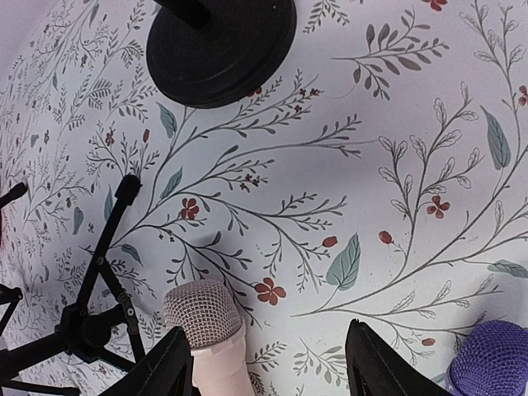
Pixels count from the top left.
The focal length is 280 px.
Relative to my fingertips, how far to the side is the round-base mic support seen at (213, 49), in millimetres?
left 32 millimetres
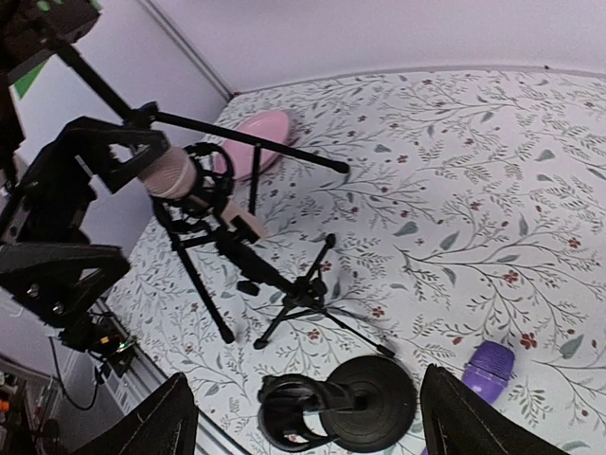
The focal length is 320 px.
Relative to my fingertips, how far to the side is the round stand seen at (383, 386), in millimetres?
right 84 millimetres
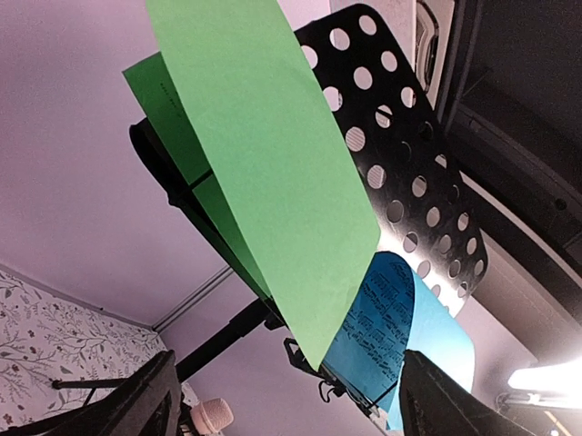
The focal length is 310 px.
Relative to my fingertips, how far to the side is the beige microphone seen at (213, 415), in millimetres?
left 100 millimetres
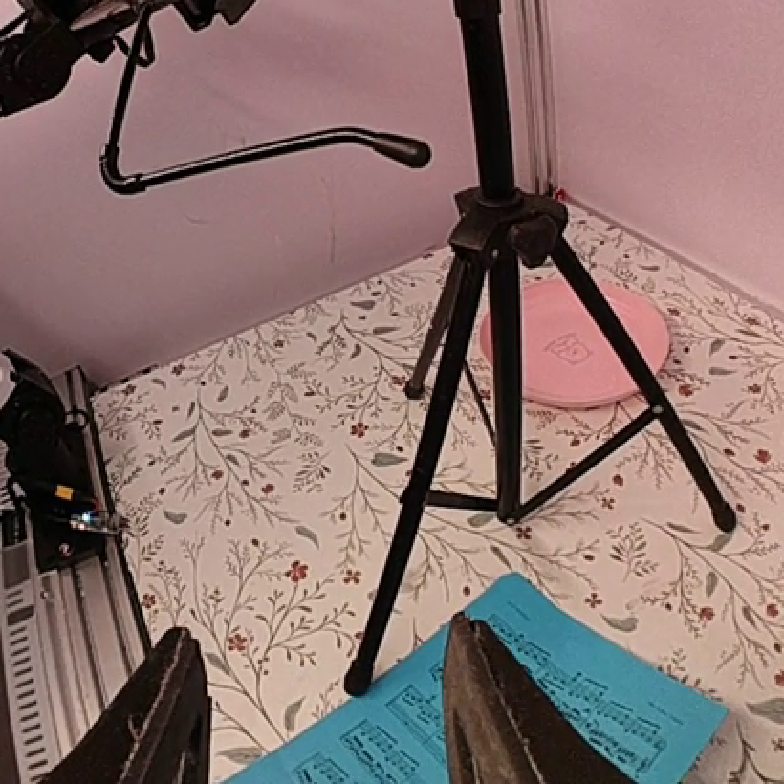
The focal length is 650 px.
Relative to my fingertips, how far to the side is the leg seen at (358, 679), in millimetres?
right 28 millimetres
